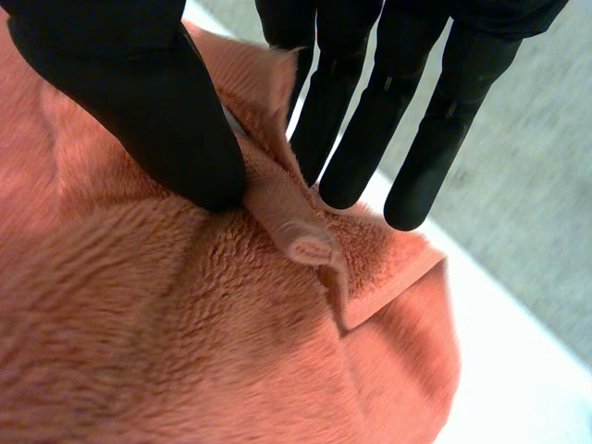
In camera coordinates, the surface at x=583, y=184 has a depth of 44.7 cm.
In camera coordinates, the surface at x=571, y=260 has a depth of 46.3 cm.
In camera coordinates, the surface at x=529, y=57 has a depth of 45.6 cm.
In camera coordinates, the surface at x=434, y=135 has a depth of 12.7 cm.
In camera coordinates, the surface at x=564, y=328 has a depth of 47.7 cm.
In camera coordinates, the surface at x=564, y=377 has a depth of 37.5 cm.
